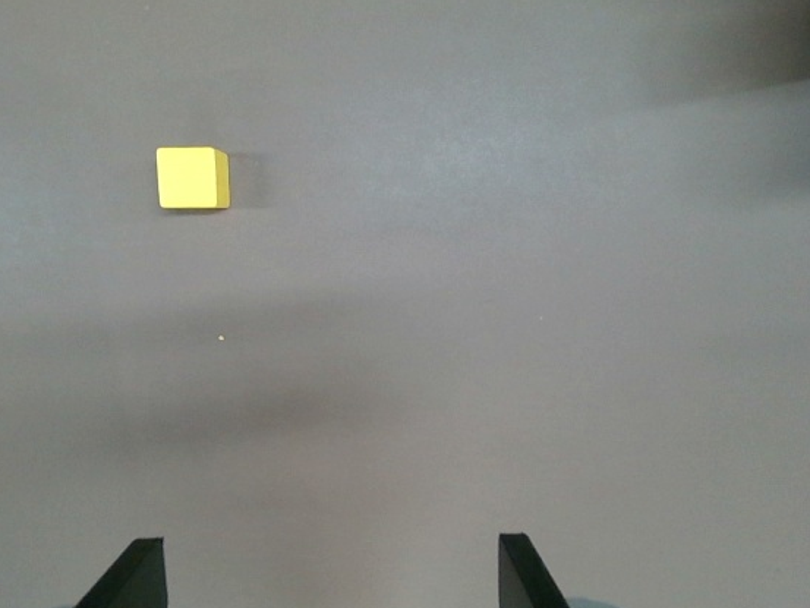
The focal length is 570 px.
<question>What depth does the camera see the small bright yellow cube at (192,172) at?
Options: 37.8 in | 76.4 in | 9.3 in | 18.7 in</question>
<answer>18.7 in</answer>
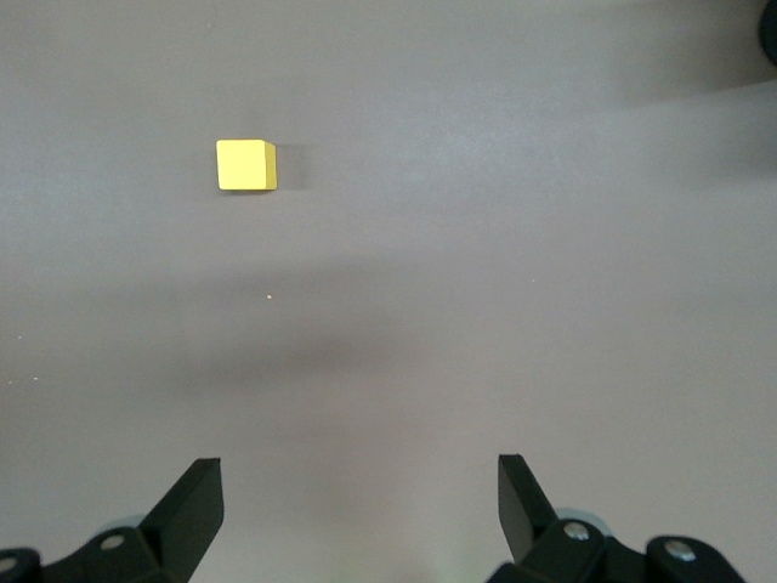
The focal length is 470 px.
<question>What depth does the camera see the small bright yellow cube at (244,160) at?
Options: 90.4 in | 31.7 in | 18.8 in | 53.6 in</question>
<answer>18.8 in</answer>
